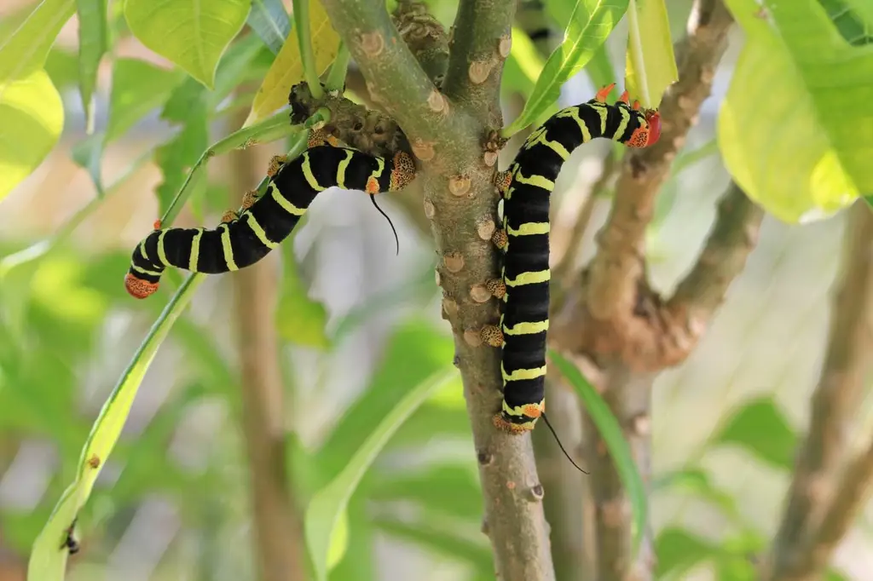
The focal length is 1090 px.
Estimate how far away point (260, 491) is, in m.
0.635
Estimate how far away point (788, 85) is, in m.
0.314
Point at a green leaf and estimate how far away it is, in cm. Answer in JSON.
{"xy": [355, 471], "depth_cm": 42.3}
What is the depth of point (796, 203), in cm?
33.0
